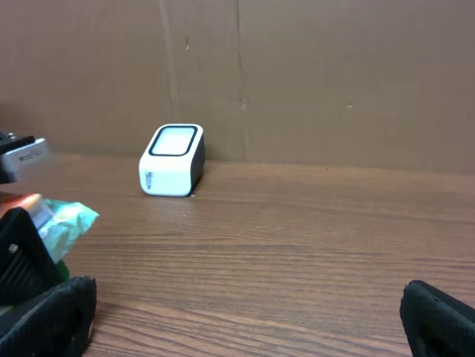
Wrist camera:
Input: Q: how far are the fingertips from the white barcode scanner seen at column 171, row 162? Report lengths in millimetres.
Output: From the end effector fingertips to the white barcode scanner seen at column 171, row 162 it is 438 millimetres.
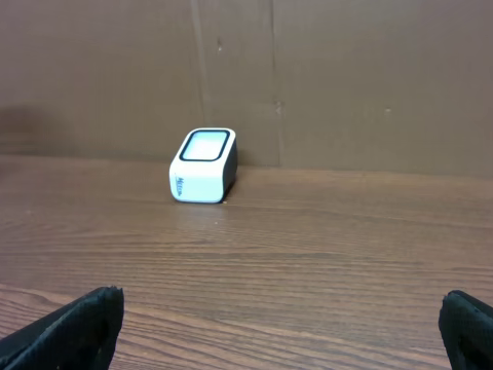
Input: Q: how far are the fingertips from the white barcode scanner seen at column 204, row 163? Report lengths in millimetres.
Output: From the end effector fingertips to the white barcode scanner seen at column 204, row 163 it is 442 millimetres.
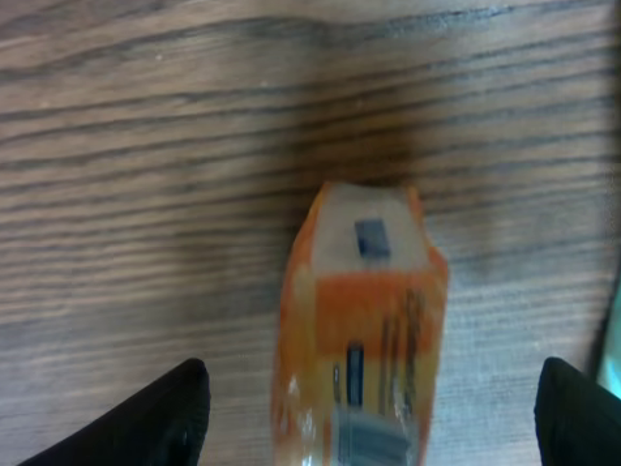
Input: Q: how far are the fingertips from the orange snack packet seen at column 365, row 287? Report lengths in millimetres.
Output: From the end effector fingertips to the orange snack packet seen at column 365, row 287 it is 41 millimetres.
